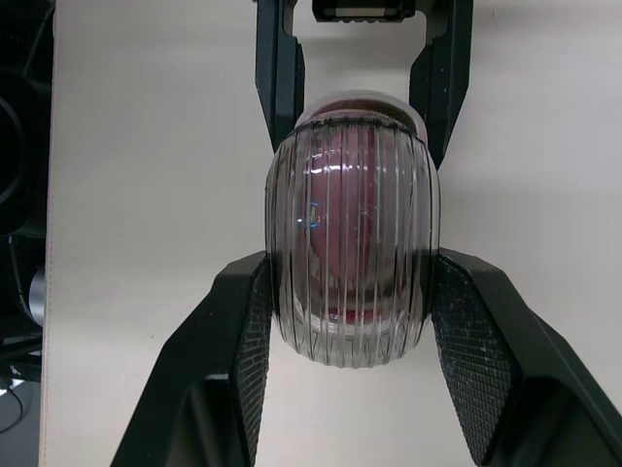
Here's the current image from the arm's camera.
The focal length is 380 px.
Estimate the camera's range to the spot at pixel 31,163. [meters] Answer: 0.236 m
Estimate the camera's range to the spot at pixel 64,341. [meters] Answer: 0.217 m
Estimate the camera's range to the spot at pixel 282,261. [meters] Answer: 0.092 m
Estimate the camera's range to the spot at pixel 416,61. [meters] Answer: 0.138 m
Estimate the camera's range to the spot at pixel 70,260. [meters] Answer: 0.219 m
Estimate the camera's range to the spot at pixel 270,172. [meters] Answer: 0.099 m
